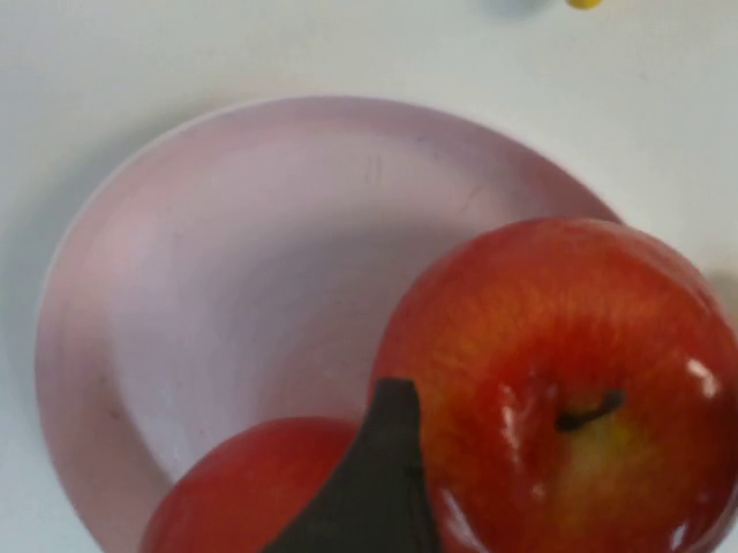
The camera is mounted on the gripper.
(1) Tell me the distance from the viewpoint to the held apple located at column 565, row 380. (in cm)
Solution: It's 11.2 centimeters away.
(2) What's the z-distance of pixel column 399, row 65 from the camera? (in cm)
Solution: Roughly 18.7 centimeters from the viewpoint.
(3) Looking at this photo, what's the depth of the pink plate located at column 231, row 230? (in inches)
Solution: Looks like 8.3 inches.
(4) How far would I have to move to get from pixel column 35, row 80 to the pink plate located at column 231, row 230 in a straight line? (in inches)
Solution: Roughly 2.9 inches in a straight line.
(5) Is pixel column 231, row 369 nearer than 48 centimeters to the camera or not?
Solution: Yes
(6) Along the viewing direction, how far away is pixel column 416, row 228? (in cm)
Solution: The depth is 19.9 centimeters.
